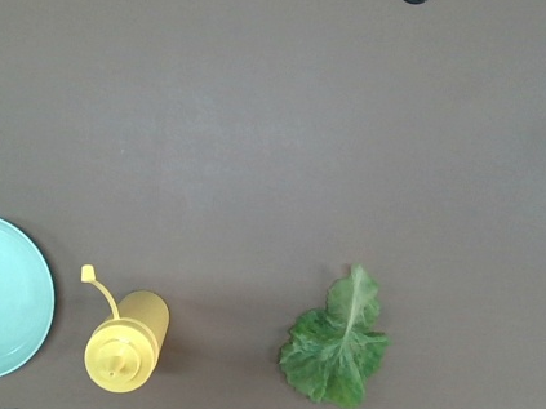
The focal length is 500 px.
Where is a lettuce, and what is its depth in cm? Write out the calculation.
Pixel: (333, 351)
Endpoints: (310, 399), (368, 277)
Span in pixels = √((368 - 310)² + (399 - 277)²) = 135 px
Actual span ≈ 16.0 cm
Depth = focal length · actual span / span in pixels = 500 · 16.0 / 135 = 59.3 cm
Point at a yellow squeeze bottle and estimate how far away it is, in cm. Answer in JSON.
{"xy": [123, 346], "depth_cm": 42.5}
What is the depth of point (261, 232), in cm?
58.7
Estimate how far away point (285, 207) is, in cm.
58.4
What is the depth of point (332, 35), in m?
0.567
